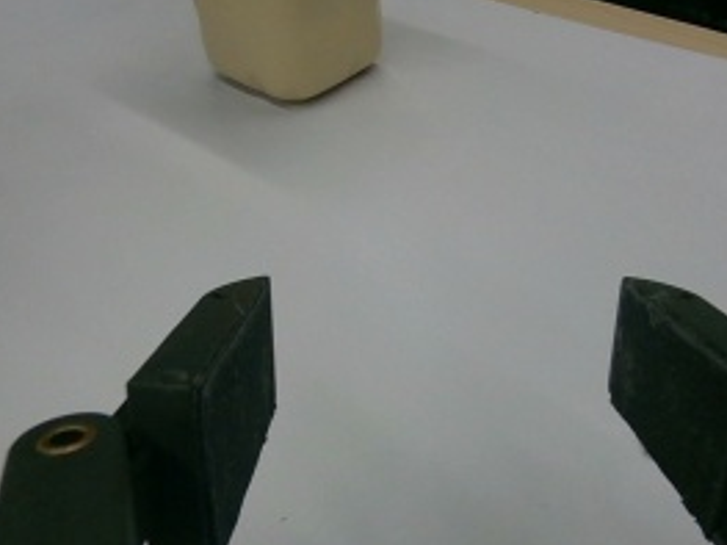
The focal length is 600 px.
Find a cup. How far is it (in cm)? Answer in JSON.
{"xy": [286, 15], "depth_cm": 28.6}
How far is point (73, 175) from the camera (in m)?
0.286
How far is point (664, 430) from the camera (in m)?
0.085
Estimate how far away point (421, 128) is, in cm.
31.0
